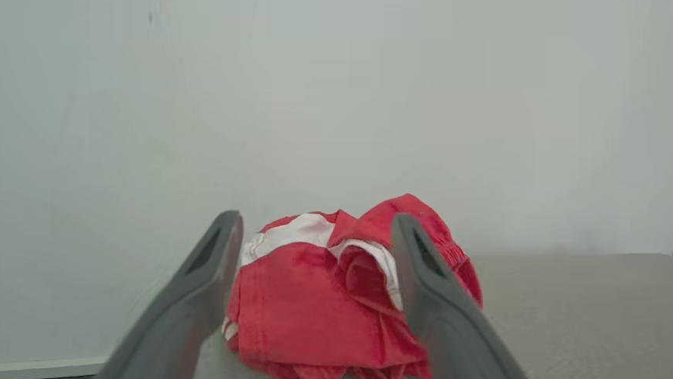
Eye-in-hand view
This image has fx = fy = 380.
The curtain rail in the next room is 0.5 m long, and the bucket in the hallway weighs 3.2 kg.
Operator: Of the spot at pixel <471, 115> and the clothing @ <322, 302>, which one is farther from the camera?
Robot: My answer is the spot at pixel <471, 115>.
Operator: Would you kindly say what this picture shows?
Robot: It shows a crumpled red and white piece of fabric, seen between two dark gripper fingers.
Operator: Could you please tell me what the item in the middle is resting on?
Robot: A grey surface
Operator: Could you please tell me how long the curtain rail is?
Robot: The curtain rail is 0.5 m long.
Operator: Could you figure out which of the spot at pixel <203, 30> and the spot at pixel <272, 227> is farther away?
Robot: The spot at pixel <203, 30>.
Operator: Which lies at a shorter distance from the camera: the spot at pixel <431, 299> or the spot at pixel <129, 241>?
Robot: Looks like the spot at pixel <431, 299>.
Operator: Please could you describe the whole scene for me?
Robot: A bunched-up red cloth with white bands lies on a plain grey surface. Behind it is a pale, mostly bare upright panel or wall. Two dark gripper fingers reach in from the bottom of the view, one on each side of the cloth.
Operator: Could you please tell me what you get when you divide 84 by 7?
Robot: 84 divided by 7 is 12.
